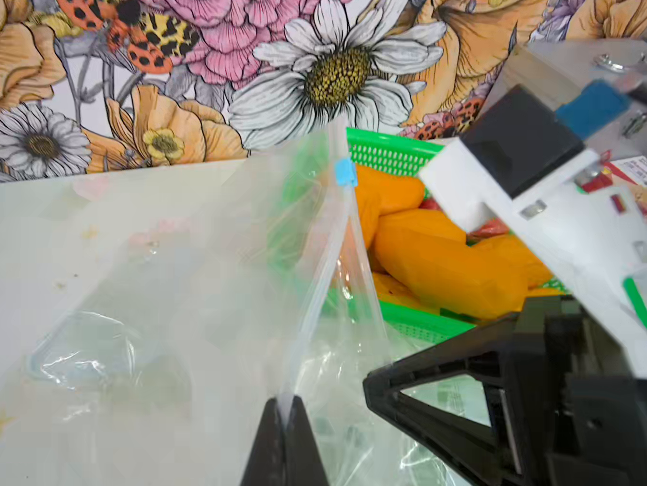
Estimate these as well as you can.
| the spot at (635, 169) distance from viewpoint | 59.2 cm |
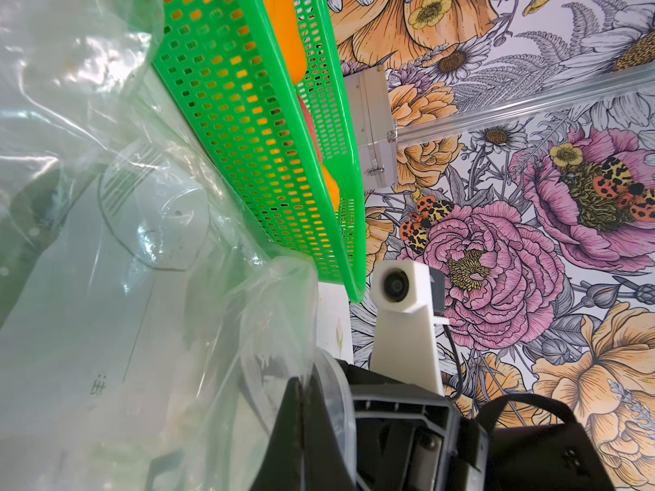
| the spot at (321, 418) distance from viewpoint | 7.5 cm |
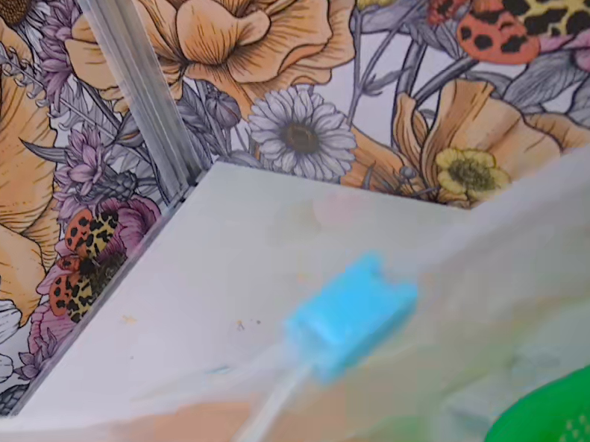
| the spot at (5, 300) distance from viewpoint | 50.7 cm |
